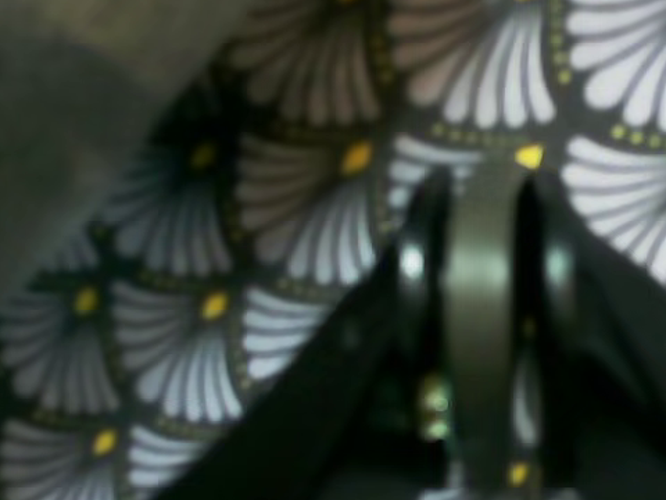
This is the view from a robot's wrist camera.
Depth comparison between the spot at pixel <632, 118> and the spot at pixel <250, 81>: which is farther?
spot at pixel <250, 81>
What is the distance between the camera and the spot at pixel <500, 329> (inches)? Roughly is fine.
4
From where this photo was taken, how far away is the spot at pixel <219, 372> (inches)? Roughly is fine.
6
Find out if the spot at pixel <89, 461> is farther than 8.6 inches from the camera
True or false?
false
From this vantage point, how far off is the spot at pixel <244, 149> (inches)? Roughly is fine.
5
